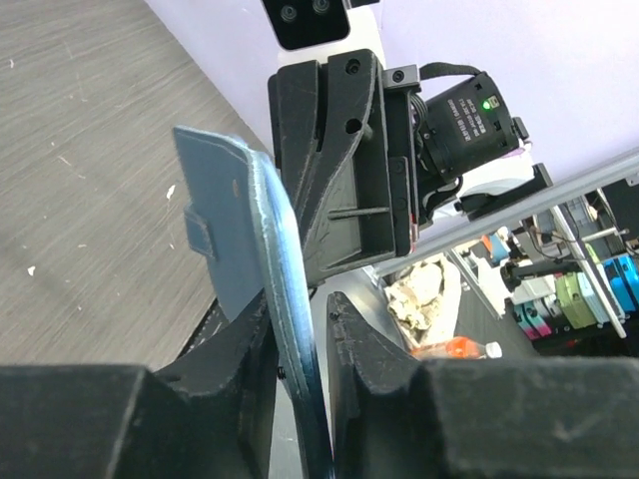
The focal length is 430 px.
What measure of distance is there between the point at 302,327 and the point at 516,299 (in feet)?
16.655

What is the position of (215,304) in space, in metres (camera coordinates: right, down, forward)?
(-0.151, 0.095, 0.620)

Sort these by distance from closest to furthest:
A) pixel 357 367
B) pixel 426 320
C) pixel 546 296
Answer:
pixel 357 367 → pixel 426 320 → pixel 546 296

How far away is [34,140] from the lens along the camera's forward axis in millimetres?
504

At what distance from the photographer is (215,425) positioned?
5.0cm

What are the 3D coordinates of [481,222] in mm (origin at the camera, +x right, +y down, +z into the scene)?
(326, -35, 873)

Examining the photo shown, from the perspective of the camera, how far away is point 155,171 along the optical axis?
2.061ft

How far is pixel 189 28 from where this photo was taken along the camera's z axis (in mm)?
791

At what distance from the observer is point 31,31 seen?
0.558m

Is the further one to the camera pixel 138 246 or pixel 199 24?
pixel 199 24

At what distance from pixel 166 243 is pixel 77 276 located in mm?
134

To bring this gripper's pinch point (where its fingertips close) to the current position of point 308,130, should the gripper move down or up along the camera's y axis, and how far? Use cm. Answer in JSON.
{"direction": "up", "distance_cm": 6.9}

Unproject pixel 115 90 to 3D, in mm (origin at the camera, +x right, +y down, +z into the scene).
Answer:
(-303, -221, 630)

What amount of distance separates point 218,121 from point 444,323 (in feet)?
2.257

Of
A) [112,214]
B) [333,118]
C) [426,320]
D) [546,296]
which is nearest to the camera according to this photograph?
[333,118]

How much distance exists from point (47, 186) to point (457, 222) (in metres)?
0.726

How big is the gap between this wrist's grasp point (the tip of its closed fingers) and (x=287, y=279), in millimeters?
52

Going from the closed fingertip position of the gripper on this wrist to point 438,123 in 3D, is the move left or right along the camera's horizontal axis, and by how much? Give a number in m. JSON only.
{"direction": "right", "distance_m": 0.083}

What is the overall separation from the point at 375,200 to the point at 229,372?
150 millimetres

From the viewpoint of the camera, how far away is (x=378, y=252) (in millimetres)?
211

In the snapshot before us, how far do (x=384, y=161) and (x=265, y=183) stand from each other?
11.9 cm

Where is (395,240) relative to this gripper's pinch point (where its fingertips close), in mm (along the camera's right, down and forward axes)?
(44, -18, 65)

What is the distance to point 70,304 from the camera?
0.463 meters

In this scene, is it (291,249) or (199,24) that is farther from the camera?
(199,24)

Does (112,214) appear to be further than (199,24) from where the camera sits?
No

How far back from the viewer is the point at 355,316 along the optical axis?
0.111 meters

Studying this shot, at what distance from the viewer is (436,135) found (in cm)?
27.8
